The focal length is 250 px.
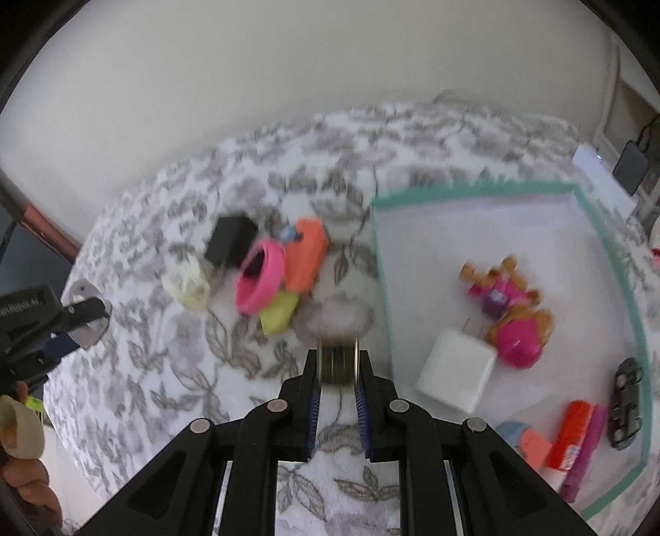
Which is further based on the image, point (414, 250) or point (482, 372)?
point (414, 250)

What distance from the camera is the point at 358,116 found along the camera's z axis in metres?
0.32

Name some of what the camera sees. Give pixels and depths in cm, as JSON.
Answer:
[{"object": "gold bar", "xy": [337, 358], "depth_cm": 10.8}]

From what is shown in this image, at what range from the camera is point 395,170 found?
24.0cm

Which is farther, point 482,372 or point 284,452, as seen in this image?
point 482,372

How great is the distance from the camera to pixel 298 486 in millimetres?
145

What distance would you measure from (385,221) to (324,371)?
15.0cm

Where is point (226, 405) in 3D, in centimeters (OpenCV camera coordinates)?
(-9.1, 9.7, 18.5)

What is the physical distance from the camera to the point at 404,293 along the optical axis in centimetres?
18.6

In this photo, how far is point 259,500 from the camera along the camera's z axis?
0.133ft

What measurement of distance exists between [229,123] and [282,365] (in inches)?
18.46

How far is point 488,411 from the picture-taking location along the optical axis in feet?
0.44

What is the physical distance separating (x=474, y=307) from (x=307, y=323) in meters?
0.13

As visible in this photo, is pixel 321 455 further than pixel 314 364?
Yes

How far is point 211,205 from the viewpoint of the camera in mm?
305

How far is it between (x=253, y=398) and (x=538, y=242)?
10.96 inches

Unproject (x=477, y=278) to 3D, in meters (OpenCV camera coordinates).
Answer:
(0.099, -0.009, 0.156)

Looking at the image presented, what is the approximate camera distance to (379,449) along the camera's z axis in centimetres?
6.4
